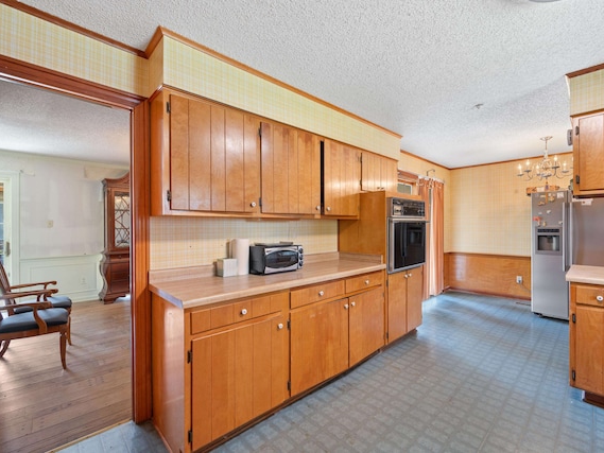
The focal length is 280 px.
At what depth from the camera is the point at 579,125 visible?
229cm

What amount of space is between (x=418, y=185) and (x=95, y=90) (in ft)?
14.6

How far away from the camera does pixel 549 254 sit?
392 centimetres

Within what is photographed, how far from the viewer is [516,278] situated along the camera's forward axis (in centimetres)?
487

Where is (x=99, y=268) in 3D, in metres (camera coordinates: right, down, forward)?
(-3.57, 0.75, 5.23)

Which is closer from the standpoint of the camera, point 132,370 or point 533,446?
point 533,446

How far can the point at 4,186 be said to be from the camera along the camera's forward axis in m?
4.52

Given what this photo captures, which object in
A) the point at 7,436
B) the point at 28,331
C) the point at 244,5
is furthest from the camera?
the point at 28,331

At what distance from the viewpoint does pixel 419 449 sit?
1.68 m

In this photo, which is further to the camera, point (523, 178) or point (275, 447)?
point (523, 178)

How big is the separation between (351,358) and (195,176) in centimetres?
202

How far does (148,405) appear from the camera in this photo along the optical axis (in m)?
2.05

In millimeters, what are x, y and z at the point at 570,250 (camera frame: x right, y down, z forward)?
(3663, 332, 3682)

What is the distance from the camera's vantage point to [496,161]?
5111 millimetres

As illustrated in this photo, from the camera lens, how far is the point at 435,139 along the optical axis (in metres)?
3.90

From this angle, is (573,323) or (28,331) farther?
(28,331)

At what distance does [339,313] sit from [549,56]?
2530mm

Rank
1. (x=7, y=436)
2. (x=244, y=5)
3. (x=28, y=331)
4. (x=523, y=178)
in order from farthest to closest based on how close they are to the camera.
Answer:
(x=523, y=178) > (x=28, y=331) > (x=7, y=436) > (x=244, y=5)

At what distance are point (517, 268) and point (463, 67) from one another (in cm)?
426

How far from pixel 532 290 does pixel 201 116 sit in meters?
4.93

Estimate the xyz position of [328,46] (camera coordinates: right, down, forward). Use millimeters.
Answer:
(188, -1246, 1955)

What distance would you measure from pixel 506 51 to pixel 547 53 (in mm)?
309

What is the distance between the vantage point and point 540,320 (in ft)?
12.6
